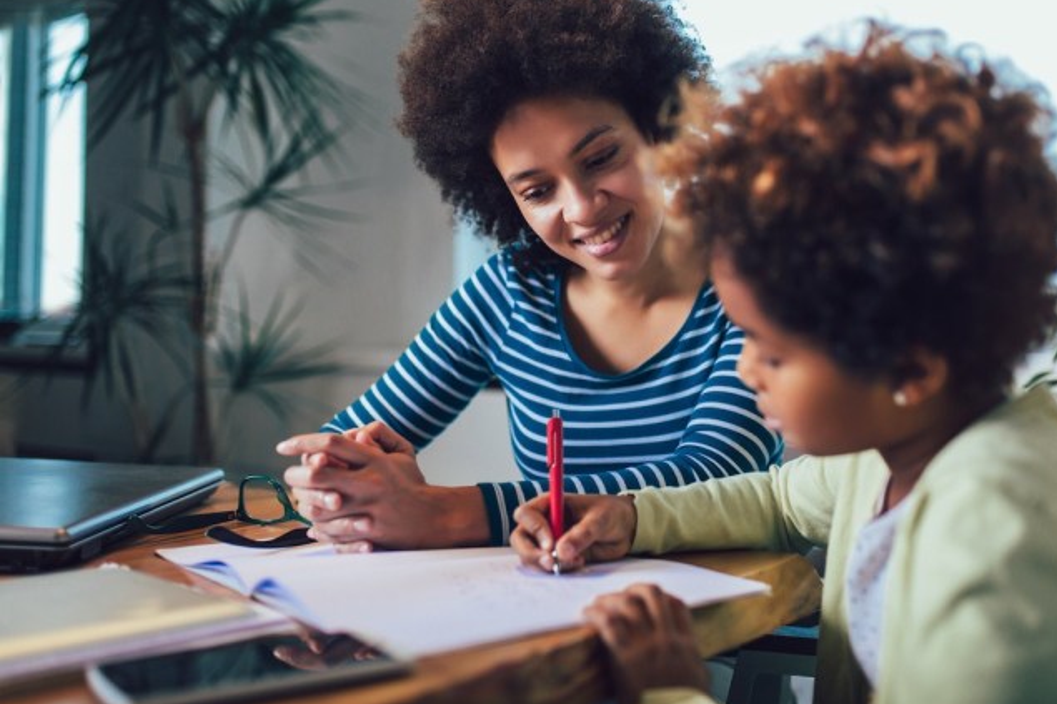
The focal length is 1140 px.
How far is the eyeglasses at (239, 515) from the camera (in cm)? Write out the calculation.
Edges: (137, 523), (310, 523)
Physical size ≈ 17.6 cm
Apparent size = 310 − 137 = 173 px
Distance from the camera = focal length × physical size ÷ apparent size = 1140 × 17.6 ÷ 173 = 116.0 cm
